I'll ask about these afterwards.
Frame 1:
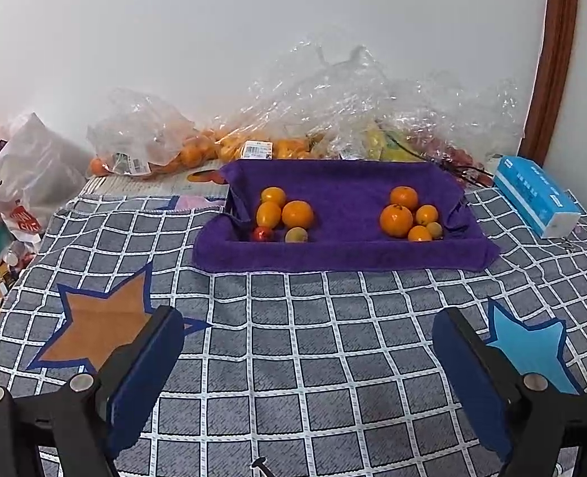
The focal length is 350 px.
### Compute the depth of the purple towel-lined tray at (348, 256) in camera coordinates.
38.7 centimetres.

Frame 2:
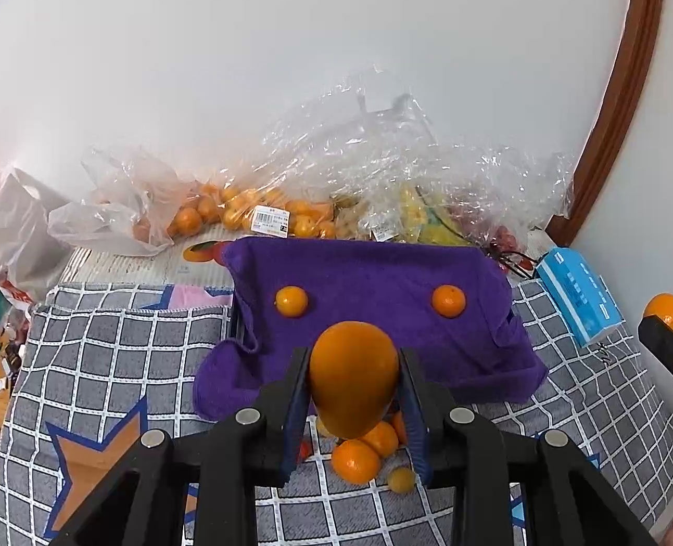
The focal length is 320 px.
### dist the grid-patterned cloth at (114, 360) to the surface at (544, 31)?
77.4 centimetres.

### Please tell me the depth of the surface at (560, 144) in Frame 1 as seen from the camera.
60.6 centimetres.

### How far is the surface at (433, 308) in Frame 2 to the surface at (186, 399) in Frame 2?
29.2 centimetres.

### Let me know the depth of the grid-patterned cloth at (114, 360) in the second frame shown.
27.1 centimetres.

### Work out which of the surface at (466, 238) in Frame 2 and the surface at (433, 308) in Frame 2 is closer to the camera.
The surface at (433, 308) in Frame 2.

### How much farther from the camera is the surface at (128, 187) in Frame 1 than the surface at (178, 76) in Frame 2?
17.9 centimetres.

